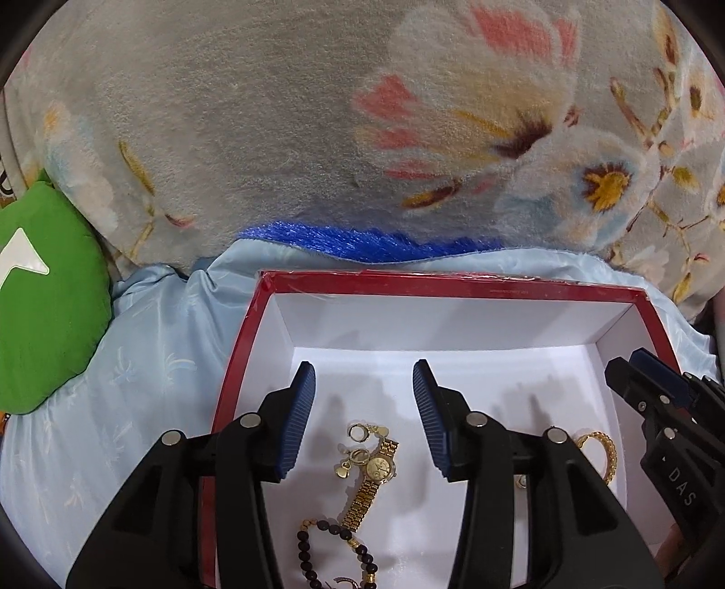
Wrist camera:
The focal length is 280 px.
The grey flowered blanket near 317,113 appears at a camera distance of 7.0 in.
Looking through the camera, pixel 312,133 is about 7.6 in away.
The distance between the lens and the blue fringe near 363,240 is 10.7 in.
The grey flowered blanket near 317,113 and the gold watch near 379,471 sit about 10.3 in from each other.
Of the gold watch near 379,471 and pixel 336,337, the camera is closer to the gold watch near 379,471.
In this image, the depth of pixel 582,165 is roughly 7.2 in.
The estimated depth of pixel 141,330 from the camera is 9.3 in.
